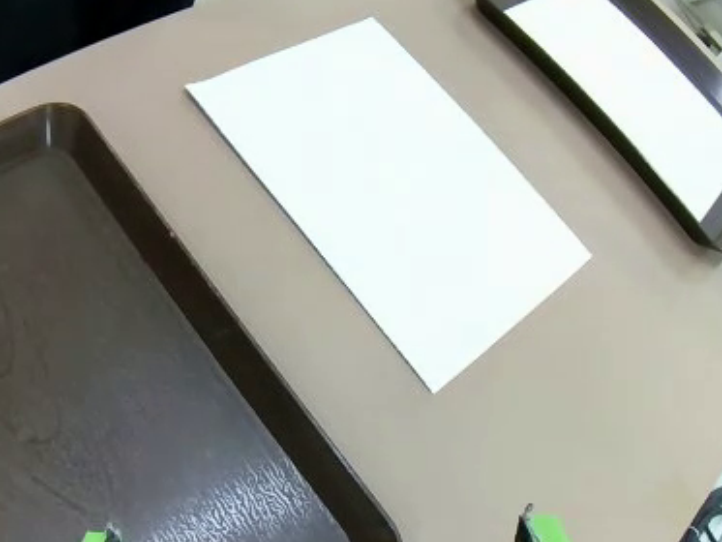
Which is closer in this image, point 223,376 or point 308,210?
point 223,376

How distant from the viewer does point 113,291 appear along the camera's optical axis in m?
0.43

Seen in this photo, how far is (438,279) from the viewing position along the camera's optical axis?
520mm

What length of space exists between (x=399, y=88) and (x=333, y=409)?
300 millimetres

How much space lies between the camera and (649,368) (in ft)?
1.82

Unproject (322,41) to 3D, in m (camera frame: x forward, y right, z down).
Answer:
(0.598, -0.032, -0.203)

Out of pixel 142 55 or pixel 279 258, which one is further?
pixel 142 55

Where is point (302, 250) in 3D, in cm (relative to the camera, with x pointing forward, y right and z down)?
(49.0, -4.0, -1.4)

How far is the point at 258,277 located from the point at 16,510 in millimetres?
218

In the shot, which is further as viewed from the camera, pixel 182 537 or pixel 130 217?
pixel 130 217

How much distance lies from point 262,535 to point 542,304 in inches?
11.25

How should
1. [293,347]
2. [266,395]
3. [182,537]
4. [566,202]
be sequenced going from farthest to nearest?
1. [566,202]
2. [293,347]
3. [266,395]
4. [182,537]

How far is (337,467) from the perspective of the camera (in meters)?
0.40

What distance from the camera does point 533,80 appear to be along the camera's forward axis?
0.67m

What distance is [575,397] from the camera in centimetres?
51.5

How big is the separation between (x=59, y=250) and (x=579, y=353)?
0.39m

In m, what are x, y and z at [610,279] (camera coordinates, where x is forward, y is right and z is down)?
(0.585, 0.218, 0.005)

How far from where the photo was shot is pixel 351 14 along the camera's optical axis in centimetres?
62.8

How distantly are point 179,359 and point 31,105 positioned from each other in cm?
22.8

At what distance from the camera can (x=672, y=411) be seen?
54.4cm

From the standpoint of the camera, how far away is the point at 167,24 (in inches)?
21.61

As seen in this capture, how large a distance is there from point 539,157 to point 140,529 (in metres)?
0.46

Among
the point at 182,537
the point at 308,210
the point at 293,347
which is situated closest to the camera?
the point at 182,537
